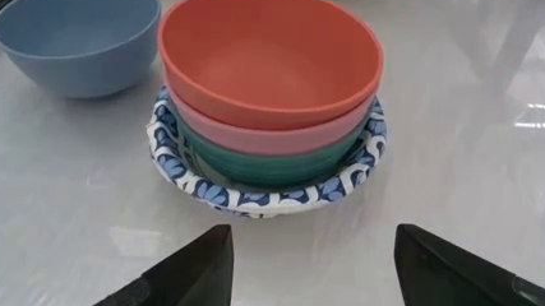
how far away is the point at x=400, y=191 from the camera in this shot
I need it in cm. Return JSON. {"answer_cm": 33.8}
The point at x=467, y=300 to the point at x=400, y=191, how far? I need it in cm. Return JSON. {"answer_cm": 27.7}
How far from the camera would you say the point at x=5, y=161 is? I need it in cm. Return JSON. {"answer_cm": 36.5}
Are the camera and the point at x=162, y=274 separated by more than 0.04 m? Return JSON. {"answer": true}
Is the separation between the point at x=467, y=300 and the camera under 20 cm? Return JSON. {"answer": true}
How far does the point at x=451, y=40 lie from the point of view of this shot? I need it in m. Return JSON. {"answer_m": 0.496}
